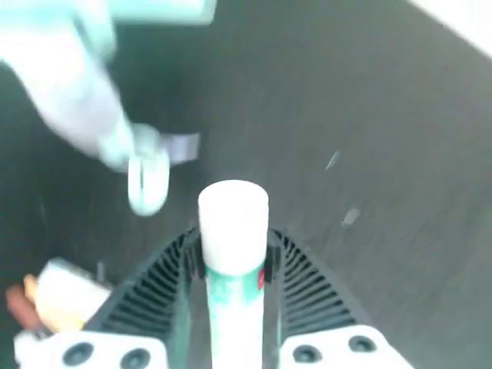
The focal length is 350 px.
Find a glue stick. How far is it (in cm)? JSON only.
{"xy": [243, 247], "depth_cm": 11.3}
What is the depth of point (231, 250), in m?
0.112
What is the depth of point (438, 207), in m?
0.291
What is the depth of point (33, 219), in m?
0.246
